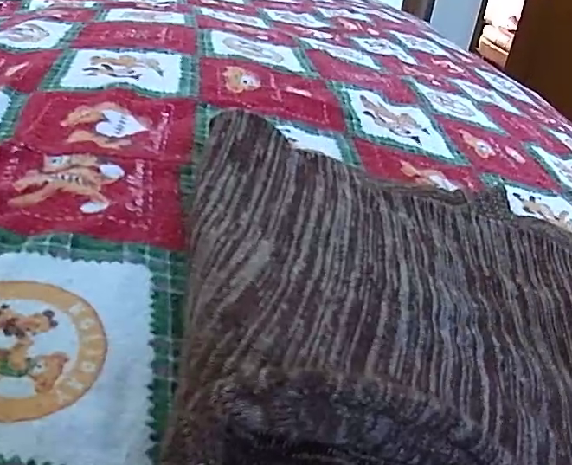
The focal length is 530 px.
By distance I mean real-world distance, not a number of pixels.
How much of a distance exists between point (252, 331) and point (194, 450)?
38 millimetres

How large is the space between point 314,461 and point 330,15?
0.753 meters

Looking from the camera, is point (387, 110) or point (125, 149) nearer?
point (125, 149)

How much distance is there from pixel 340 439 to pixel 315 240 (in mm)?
80

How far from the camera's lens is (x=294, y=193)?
212 mm

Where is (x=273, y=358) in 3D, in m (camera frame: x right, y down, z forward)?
(-0.003, 0.031, 0.128)

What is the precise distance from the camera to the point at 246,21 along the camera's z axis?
0.587 m

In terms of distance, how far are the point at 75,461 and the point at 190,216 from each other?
0.105m

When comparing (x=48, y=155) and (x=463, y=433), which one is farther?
(x=48, y=155)

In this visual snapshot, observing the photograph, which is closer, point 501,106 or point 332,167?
point 332,167

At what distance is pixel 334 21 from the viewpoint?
28.15 inches

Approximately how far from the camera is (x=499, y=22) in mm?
3870

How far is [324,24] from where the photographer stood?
2.274ft

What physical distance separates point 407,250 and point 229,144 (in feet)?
0.284

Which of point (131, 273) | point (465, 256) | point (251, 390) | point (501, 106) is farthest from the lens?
point (501, 106)

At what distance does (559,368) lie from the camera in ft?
0.598

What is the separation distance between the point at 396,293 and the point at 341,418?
66mm

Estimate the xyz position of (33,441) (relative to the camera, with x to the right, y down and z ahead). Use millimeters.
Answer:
(-58, 48, 106)

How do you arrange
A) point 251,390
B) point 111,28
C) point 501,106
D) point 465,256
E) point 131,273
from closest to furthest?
point 251,390 < point 131,273 < point 465,256 < point 111,28 < point 501,106

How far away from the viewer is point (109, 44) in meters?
0.381

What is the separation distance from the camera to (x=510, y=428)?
14.5 cm

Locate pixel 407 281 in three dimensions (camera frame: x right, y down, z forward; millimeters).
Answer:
(44, 16, 187)

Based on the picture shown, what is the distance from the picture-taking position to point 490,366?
0.167 metres
